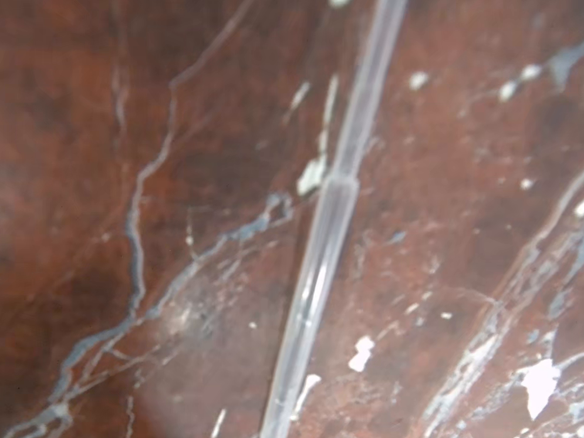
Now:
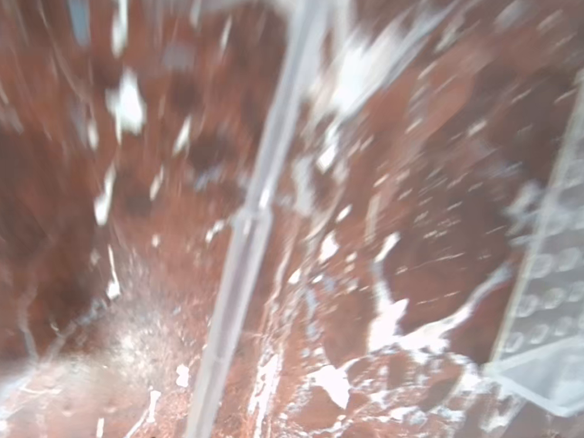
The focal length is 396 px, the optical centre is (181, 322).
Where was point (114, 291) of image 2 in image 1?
[309, 180]
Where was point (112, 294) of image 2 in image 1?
[306, 184]
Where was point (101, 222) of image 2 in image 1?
[338, 2]
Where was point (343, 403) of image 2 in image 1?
[535, 413]
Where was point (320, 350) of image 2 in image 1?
[550, 335]
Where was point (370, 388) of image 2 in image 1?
[575, 396]
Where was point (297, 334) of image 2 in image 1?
[537, 307]
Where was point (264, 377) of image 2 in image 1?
[465, 368]
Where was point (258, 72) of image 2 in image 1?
out of view
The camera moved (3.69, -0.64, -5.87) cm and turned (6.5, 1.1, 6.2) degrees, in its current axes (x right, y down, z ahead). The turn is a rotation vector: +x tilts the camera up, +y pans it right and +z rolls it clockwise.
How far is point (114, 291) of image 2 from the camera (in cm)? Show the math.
Match in image 1: (309, 180)
Lens distortion: small, but non-square pixels can throw off triangulation
Depth ≈ 12.1 cm
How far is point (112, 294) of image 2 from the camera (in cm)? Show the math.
Match in image 1: (306, 184)
Lens distortion: small, but non-square pixels can throw off triangulation
Depth ≈ 12.1 cm
